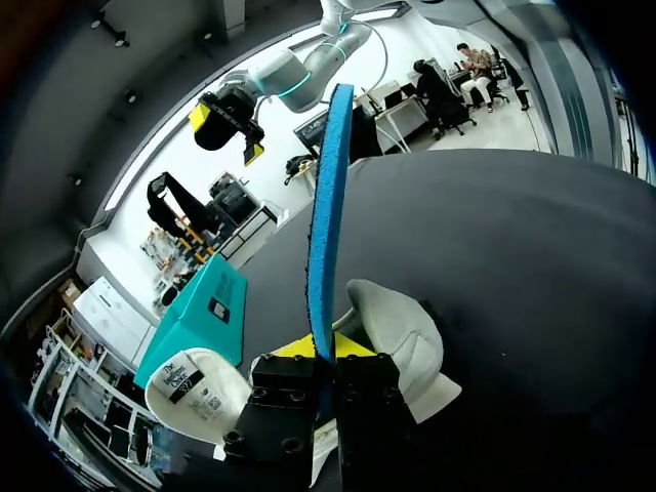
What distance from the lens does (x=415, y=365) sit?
9.7 centimetres

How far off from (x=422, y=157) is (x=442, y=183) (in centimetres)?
19.8

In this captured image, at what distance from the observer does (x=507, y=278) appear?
16.0 cm

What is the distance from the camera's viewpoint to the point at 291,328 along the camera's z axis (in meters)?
0.338

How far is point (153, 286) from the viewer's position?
8.714 ft

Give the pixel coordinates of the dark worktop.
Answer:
[514,277]

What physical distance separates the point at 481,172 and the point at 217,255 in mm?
706

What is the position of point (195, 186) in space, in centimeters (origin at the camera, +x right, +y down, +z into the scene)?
(-185.8, -92.6, 257.2)

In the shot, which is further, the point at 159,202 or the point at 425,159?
the point at 159,202

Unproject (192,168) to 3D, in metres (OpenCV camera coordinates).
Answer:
(-1.901, -1.173, 2.485)

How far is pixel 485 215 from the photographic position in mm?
235

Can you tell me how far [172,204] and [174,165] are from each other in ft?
1.951

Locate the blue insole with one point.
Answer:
(330, 205)

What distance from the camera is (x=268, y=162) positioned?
2.778 metres

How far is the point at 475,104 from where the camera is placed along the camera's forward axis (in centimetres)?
251.2

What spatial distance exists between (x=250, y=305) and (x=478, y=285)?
0.486m

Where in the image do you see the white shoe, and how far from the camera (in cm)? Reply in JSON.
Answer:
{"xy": [398, 326], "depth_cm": 10.5}

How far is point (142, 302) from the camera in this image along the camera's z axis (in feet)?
7.649

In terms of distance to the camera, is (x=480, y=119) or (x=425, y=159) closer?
(x=425, y=159)

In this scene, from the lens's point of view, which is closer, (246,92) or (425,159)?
(246,92)

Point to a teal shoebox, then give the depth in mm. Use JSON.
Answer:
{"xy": [201, 315], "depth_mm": 350}
